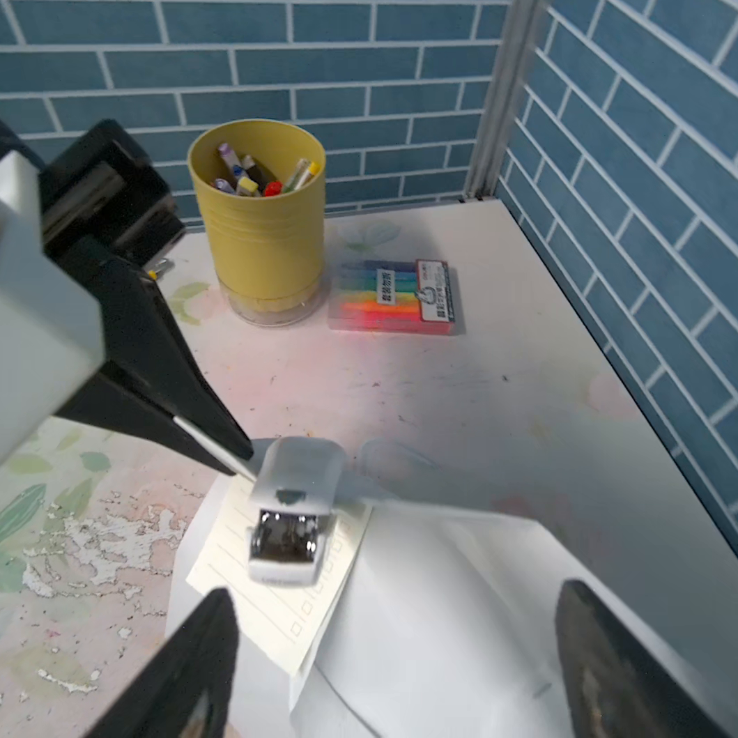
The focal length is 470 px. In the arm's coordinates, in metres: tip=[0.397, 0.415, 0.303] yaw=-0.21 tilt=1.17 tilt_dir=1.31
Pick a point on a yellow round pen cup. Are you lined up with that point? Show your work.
Yellow round pen cup: pixel (263, 234)
Going straight down, the gripper lands at: (329, 717)
Offset right in the picture ≈ -0.090 m
Offset up in the picture ≈ 0.305 m
Picture right, in the arm's axes = (cos(yaw), sin(yaw)) = (cos(-0.21), sin(-0.21)) = (0.978, -0.208)
Picture up, in the arm's axes = (-sin(yaw), cos(yaw)) = (0.208, 0.978)
Move = offset right × picture right + offset up × picture up = -0.090 × (0.978, -0.208) + 0.305 × (0.208, 0.978) = (-0.025, 0.317) m
Target = tip + move = (0.397, 0.415) + (-0.025, 0.317) = (0.372, 0.732) m
Distance to move = √((-0.025)² + 0.317²) = 0.318 m
Lined up (within 0.02 m)? 0.318 ≥ 0.02, so no
